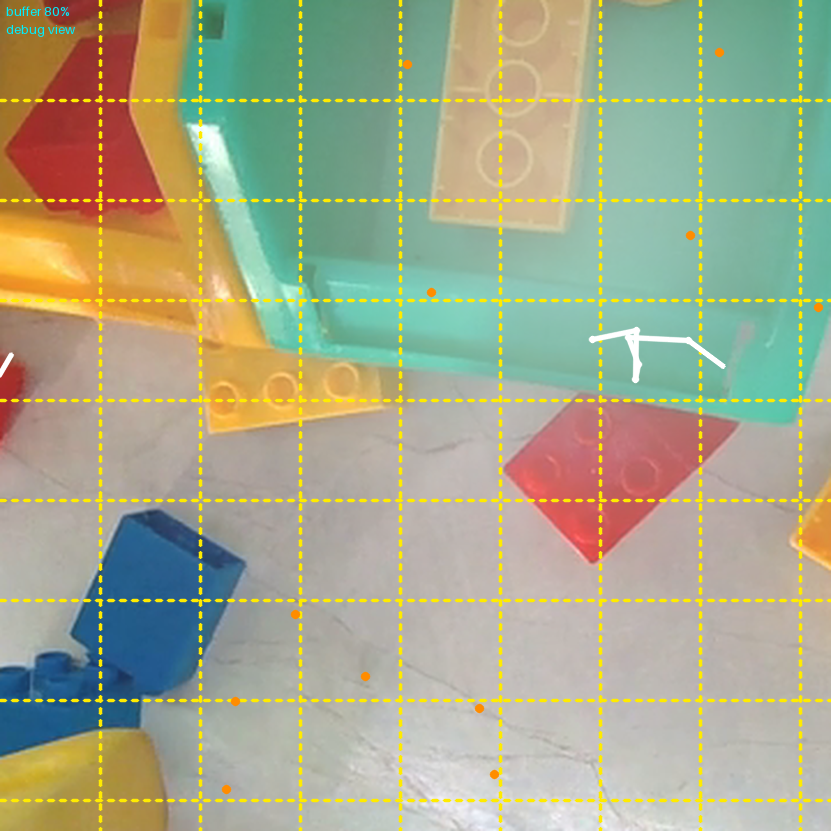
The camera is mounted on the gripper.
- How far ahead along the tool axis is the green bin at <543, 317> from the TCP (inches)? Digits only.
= 4.4
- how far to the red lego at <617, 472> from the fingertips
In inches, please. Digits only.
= 4.7
